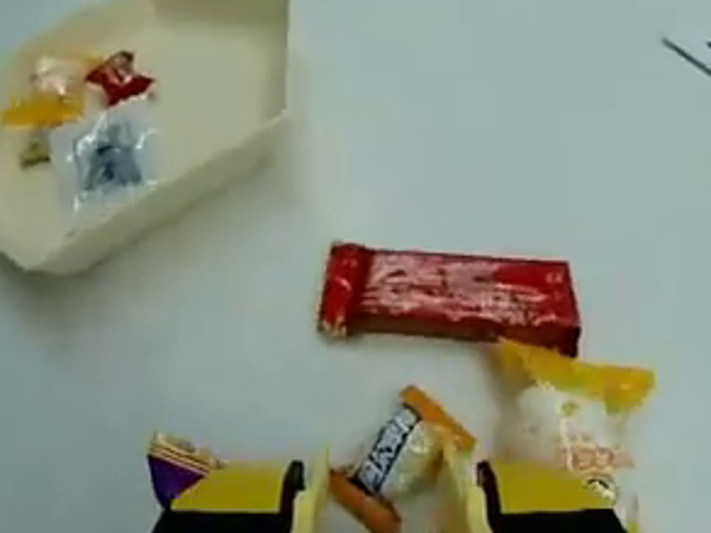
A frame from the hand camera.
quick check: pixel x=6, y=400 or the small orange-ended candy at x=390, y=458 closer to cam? small orange-ended candy at x=390, y=458
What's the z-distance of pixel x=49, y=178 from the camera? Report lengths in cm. 22.8
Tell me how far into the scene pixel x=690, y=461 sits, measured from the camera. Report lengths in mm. 133
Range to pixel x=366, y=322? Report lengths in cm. 16.7
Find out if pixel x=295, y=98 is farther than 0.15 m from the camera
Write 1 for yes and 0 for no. 1
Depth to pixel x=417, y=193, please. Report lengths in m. 0.204
